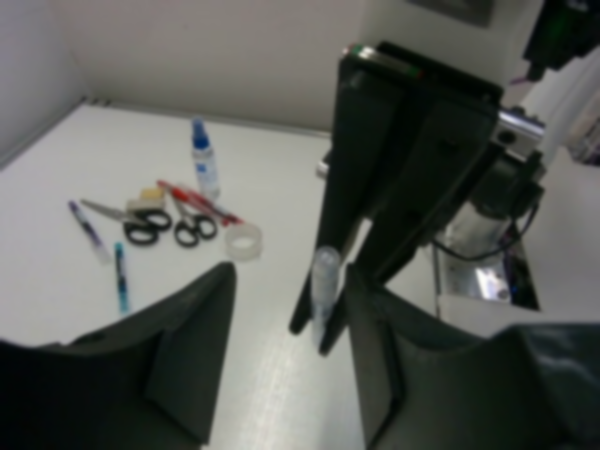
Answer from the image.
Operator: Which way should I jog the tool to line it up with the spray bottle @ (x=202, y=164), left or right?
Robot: left
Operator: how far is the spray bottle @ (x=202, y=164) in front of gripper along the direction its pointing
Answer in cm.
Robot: ~32.0 centimeters
